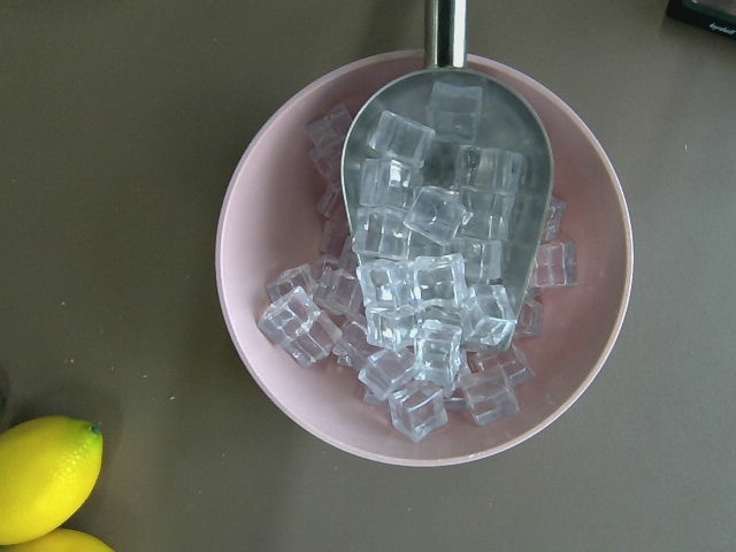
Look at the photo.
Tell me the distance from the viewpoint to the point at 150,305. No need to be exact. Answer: About 0.36 meters.
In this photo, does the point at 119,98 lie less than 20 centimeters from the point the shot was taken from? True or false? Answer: False
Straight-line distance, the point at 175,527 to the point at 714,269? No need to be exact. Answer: Around 0.41 meters, point to point.
